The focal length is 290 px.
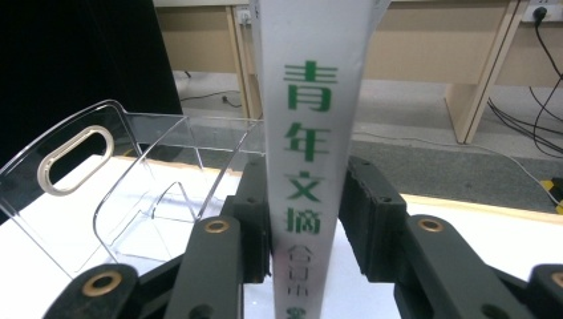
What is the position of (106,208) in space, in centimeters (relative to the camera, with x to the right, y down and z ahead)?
(-13.3, 3.7, 21.9)

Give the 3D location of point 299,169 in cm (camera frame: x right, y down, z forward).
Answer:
(0.3, 0.2, 5.4)

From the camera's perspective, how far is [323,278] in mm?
73

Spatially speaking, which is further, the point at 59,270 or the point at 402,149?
the point at 402,149

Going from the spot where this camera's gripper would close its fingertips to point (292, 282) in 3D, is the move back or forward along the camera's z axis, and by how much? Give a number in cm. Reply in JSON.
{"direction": "back", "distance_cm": 3.8}

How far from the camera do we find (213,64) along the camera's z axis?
164.2 cm

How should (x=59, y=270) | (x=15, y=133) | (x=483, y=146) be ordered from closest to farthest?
1. (x=59, y=270)
2. (x=15, y=133)
3. (x=483, y=146)

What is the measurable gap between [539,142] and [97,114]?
6.366 feet

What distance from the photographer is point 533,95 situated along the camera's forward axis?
179.3cm

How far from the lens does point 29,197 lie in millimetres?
233

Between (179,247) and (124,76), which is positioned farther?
(124,76)

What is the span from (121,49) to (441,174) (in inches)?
60.86

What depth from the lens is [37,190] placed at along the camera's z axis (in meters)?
0.24

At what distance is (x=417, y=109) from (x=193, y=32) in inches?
56.09

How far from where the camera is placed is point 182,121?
293mm

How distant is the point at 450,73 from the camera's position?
1327mm

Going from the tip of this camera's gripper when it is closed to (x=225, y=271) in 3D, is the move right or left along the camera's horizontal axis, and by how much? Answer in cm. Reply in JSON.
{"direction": "left", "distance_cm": 1.9}

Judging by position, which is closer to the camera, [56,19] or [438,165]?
[56,19]

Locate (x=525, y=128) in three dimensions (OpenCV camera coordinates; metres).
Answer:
(1.352, -0.176, 1.587)

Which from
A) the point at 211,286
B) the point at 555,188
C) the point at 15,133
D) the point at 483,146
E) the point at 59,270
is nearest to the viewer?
the point at 211,286

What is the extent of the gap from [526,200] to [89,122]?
1533mm

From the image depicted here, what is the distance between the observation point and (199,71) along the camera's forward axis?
1.69 metres

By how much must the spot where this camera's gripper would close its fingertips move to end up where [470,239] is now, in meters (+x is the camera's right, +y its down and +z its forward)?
(0.189, 0.077, 0.188)

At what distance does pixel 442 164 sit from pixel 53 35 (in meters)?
1.77

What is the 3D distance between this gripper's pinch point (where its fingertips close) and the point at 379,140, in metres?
1.59

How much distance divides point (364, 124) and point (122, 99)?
51.85 inches

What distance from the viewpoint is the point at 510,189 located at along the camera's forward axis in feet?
4.09
